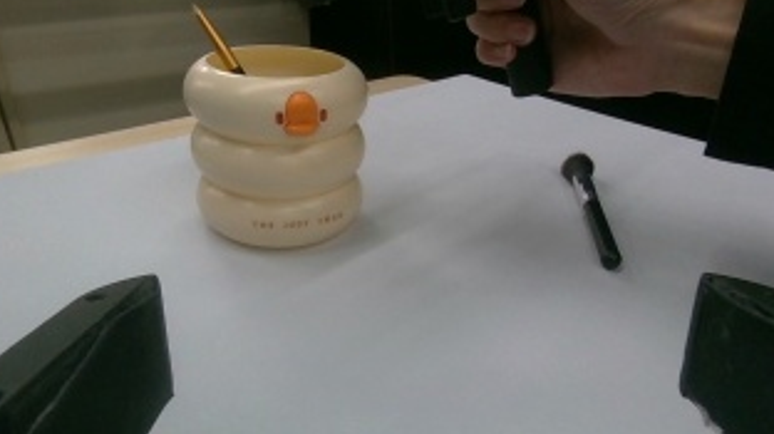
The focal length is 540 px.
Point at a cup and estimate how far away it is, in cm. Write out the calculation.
Position in the image: (274, 147)
Edges: (192, 147), (363, 147)
Size in the image = 363 - 192 = 171 px
Real size ≈ 9.6 cm
Depth = focal length · real size / size in the image = 540 · 9.6 / 171 = 30.3 cm
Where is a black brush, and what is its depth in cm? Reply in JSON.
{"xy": [589, 209], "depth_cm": 36.8}
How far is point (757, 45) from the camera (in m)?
0.247
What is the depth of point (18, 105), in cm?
133.3
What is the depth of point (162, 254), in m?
0.306
